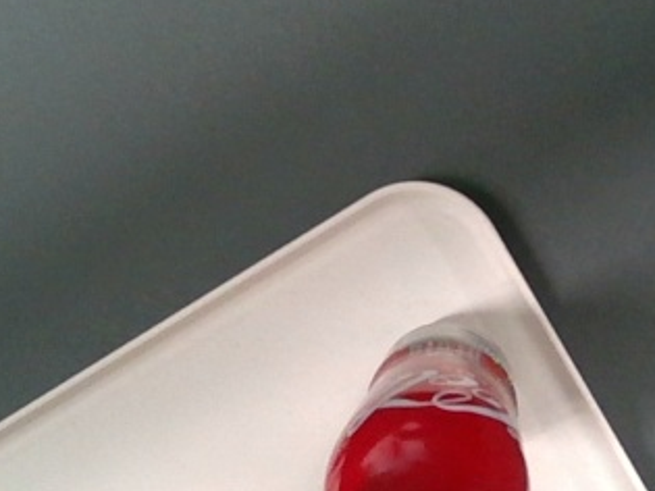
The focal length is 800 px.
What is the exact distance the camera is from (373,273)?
0.309 meters

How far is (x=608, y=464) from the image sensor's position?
0.286 meters

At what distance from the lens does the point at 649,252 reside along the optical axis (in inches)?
11.12

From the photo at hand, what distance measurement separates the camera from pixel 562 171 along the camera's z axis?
0.291 metres

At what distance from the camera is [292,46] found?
318 mm

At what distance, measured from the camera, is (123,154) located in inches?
13.25

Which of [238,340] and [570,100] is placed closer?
[570,100]

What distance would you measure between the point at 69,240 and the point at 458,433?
22.6 cm

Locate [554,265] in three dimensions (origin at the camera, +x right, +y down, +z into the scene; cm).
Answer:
(8.5, 0.7, 29.2)

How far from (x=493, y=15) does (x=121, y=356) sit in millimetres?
199

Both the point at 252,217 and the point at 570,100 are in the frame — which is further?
the point at 252,217

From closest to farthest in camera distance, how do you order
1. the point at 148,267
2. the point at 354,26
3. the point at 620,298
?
the point at 620,298, the point at 354,26, the point at 148,267

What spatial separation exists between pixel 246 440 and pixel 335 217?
0.314 feet

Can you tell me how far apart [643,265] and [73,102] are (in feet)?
0.765

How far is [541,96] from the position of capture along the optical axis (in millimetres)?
293

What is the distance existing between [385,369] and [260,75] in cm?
14.4

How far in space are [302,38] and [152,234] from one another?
0.098 m

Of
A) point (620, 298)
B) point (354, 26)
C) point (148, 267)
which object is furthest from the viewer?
point (148, 267)

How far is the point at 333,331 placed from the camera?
31.3cm

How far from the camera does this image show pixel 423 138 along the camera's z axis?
30.5 cm

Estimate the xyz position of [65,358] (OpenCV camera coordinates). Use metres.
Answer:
(-0.105, 0.047, 0.344)

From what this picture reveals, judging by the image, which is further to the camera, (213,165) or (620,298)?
(213,165)

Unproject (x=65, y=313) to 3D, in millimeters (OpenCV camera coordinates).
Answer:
(-105, 28, 344)
